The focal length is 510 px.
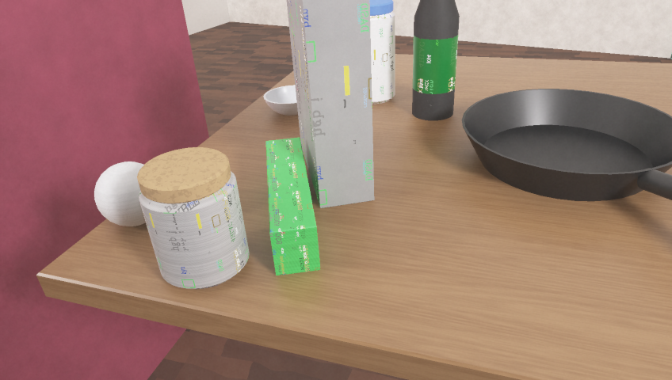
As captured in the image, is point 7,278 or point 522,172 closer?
point 522,172

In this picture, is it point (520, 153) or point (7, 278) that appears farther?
point (7, 278)

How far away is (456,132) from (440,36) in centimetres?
12.8

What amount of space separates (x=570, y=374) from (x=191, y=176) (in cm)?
30.9

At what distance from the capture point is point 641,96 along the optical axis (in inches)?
30.01

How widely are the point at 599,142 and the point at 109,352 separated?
3.209 feet

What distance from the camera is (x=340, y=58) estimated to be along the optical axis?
0.47 metres

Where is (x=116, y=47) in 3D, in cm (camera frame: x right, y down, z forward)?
(-41.7, -27.2, 96.9)

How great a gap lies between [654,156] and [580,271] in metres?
0.24

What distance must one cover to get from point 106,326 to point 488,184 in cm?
83.5

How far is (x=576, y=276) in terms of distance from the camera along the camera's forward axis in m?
0.43

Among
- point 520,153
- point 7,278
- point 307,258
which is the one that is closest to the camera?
point 307,258

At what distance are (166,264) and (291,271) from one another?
106mm

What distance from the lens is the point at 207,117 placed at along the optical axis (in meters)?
2.57

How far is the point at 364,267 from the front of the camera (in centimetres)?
45.3

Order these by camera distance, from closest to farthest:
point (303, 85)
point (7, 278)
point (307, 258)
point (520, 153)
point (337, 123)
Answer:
1. point (307, 258)
2. point (337, 123)
3. point (303, 85)
4. point (520, 153)
5. point (7, 278)

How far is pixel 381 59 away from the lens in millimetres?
757

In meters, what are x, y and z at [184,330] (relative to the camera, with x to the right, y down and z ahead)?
(-0.388, 0.359, 1.300)

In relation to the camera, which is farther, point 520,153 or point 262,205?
point 520,153

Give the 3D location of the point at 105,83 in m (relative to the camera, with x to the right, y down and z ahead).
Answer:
(-0.431, -0.199, 0.951)

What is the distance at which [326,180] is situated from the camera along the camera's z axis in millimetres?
526

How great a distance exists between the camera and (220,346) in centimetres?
125.2

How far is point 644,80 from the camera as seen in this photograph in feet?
2.69
